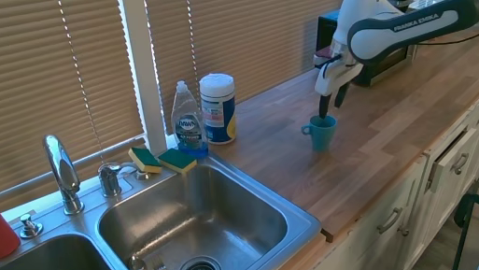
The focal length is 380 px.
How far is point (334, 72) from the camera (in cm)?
92.1
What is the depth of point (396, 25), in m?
0.742
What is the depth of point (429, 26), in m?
0.710
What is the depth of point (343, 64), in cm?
94.2
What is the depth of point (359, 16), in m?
0.866
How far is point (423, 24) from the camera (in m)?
0.714
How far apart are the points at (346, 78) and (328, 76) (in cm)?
11.2
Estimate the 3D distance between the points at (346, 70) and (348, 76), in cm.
2.7
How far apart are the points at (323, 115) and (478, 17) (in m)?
0.450
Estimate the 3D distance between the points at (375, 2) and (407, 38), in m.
0.153
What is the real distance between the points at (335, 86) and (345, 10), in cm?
19.1
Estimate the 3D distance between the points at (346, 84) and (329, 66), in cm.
15.8
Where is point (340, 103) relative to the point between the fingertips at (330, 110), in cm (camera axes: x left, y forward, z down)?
-3.3, 1.4, -2.2
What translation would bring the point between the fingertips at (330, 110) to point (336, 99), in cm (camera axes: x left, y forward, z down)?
-2.3, 1.8, -3.3
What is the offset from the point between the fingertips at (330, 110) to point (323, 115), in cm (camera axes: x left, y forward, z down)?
2.7, -4.1, 1.4
